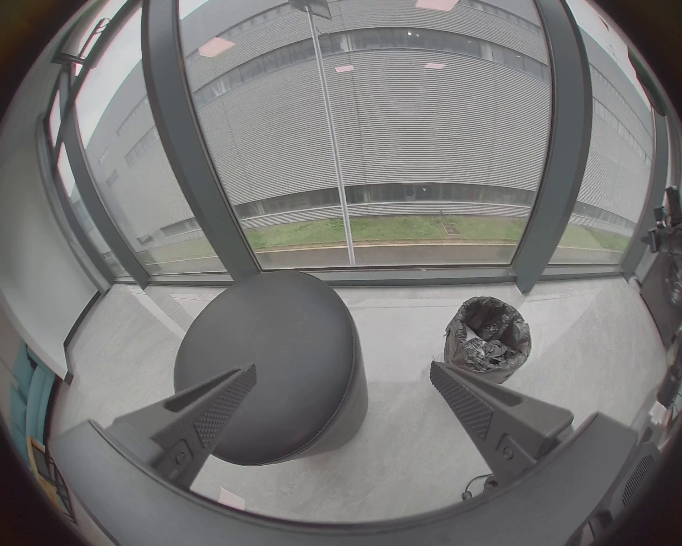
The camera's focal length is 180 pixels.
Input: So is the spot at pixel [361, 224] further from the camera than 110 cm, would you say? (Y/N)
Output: N.
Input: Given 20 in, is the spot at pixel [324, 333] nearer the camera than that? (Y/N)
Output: Y.
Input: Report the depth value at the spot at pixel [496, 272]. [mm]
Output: 752 mm.
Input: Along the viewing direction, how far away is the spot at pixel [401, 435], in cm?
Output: 41.9 cm.
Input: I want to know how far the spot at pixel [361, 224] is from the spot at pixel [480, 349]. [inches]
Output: 23.9 in.
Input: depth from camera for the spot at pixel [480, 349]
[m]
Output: 0.403 m.
